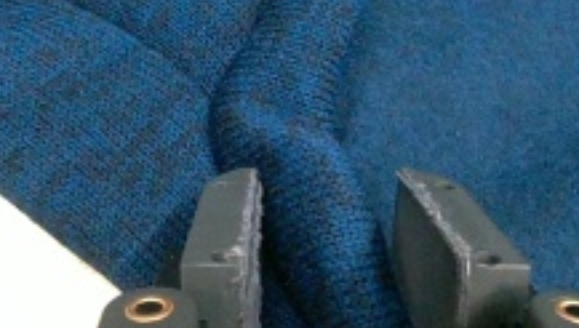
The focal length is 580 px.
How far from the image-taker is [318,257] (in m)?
0.086

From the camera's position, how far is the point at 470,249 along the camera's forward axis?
0.073 metres

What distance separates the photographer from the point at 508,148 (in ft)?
0.379

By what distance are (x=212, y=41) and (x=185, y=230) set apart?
34 millimetres

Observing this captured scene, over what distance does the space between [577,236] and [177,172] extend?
0.072 metres

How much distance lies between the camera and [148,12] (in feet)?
0.343

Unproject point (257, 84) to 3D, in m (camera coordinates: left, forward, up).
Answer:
(0.005, 0.097, 0.013)

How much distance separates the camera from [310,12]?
10.2cm

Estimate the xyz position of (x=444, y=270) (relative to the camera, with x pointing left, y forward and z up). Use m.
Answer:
(-0.020, 0.076, -0.014)

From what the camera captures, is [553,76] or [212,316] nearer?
[212,316]

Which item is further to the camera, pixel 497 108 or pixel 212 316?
pixel 497 108

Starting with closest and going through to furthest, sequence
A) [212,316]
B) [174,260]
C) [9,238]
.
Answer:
[212,316]
[174,260]
[9,238]

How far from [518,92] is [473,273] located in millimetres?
66

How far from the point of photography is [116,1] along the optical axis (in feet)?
0.345

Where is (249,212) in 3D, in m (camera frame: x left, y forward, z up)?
(0.006, 0.082, -0.007)

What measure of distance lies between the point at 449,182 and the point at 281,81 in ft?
0.104

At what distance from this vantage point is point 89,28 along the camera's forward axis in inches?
4.01

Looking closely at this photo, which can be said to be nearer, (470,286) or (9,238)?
(470,286)

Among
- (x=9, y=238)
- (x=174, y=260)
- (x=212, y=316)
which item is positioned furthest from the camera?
(x=9, y=238)

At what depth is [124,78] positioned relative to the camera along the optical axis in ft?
0.323

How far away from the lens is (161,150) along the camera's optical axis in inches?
3.73

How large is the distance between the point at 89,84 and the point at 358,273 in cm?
5.4
